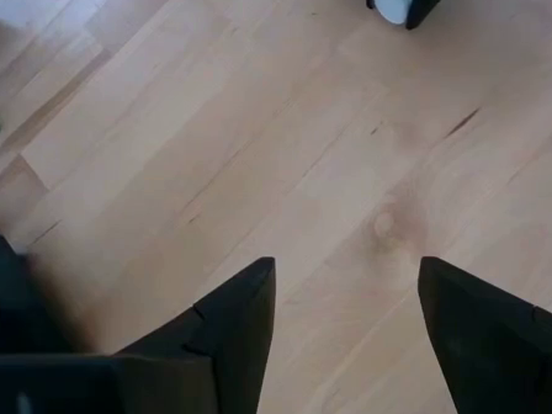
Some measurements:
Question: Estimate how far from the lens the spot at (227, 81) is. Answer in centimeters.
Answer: 28.9 cm

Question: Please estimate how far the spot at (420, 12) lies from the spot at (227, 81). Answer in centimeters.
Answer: 13.7 cm

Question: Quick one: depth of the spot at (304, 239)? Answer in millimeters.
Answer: 246 mm

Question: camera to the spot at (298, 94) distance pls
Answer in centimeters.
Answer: 27.0 cm

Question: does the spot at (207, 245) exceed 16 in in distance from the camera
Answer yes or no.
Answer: no

